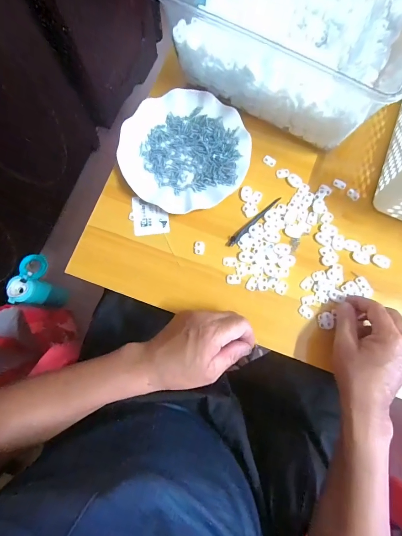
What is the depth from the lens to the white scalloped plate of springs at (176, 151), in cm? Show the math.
Edge pixels: (116, 151), (251, 151)
Real size parallel to the image plane: about 19.6 cm
Size in the image = 251 - 116 = 135 px
Focal length: about 300 px
Distance from the camera = focal length * real size / size in the image = 300 * 19.6 / 135 = 43.6 cm
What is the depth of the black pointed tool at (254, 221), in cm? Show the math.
Edge pixels: (277, 198), (228, 246)
Real size parallel to the image plane: about 9.8 cm
Size in the image = sqrt((277 - 228)^2 + (246 - 198)^2) = 69 px
Distance from the camera = focal length * real size / size in the image = 300 * 9.8 / 69 = 42.6 cm
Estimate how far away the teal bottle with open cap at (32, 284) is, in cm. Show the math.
Edge pixels: (5, 292), (67, 292)
Real size parallel to the image plane: about 16.1 cm
Size in the image = 67 - 5 = 62 px
Distance from the camera = focal length * real size / size in the image = 300 * 16.1 / 62 = 77.9 cm
